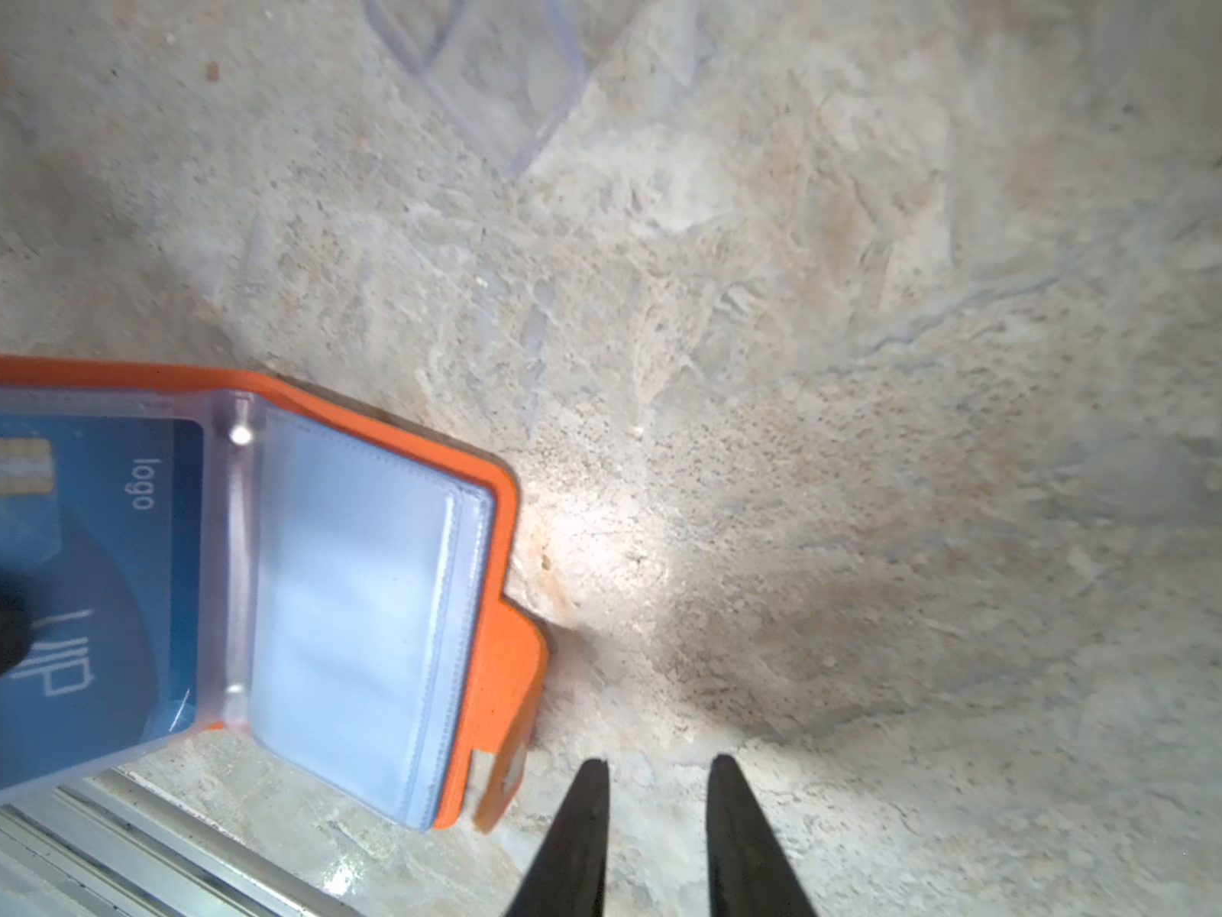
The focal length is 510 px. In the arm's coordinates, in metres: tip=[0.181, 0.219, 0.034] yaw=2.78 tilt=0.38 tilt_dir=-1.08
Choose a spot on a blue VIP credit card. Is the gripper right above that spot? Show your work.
Blue VIP credit card: pixel (72, 498)
Going straight down, the gripper lands at: (676, 701)
Error right in the picture ≈ -0.112 m
Error up in the picture ≈ 0.048 m
Picture right, in the arm's axes = (cos(yaw), sin(yaw)) = (cos(2.78), sin(2.78)) = (-0.935, 0.354)
Picture up, in the arm's axes = (-sin(yaw), cos(yaw)) = (-0.354, -0.935)
Move = error right × picture right + error up × picture up = -0.112 × (-0.935, 0.354) + 0.048 × (-0.354, -0.935) = (0.088, -0.085) m
New position = tip + move = (0.181, 0.219) + (0.088, -0.085) = (0.269, 0.134) m
Length of the move = √(0.088² + (-0.085)²) = 0.122 m
Lined up (within 0.02 m)? 0.122 ≥ 0.02, so no
